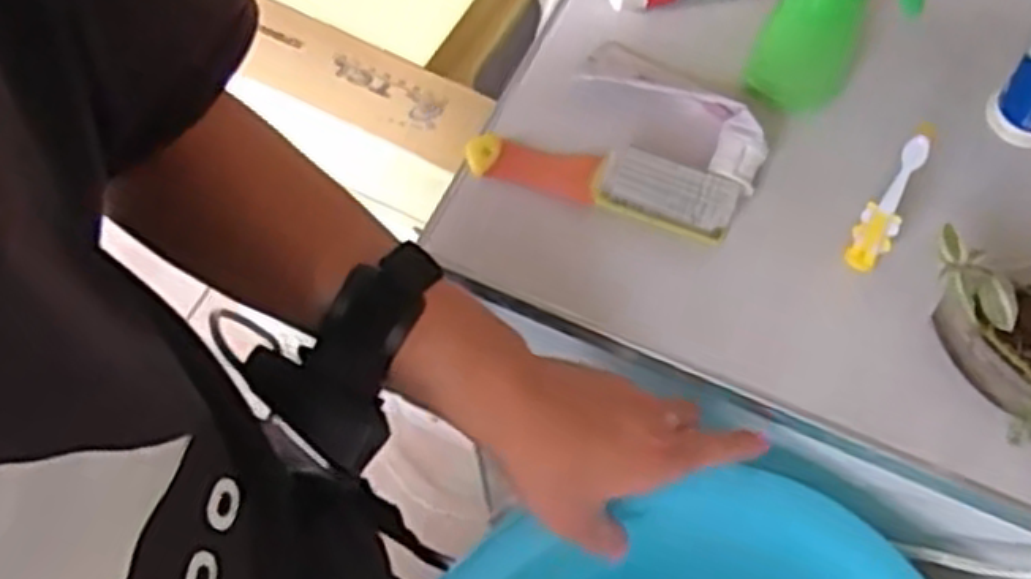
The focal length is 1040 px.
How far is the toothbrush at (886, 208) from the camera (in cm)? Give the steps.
Opposite edges: (925, 130), (854, 271)
Real size across the view ~ 8.3 cm
Size in pixels = sqrt((925 - 854)**2 + (271 - 130)**2) = 158 px
Depth = focal length * real size / size in pixels = 1040 * 8.3 / 158 = 54.6 cm
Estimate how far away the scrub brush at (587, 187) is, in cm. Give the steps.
Opposite edges: (471, 142), (737, 213)
Real size across the view ~ 16.0 cm
Size in pixels = sqrt((737 - 471)**2 + (213 - 142)**2) = 275 px
Depth = focal length * real size / size in pixels = 1040 * 16.0 / 275 = 60.5 cm
